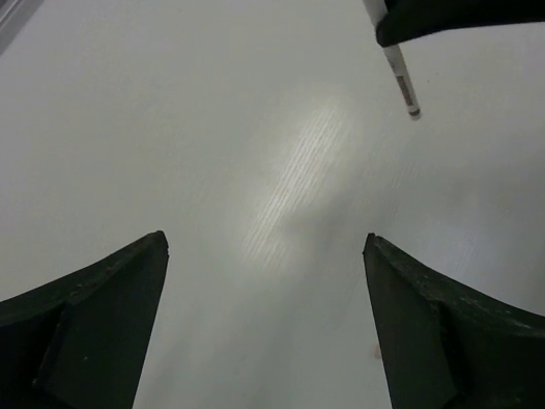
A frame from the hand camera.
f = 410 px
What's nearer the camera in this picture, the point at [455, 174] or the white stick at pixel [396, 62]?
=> The white stick at pixel [396, 62]
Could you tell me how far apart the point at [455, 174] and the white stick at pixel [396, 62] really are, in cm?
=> About 30.5cm
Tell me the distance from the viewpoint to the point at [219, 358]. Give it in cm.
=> About 40.8cm
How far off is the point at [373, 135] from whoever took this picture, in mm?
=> About 467mm
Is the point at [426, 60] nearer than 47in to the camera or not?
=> Yep
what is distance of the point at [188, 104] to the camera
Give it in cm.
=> About 46.3cm
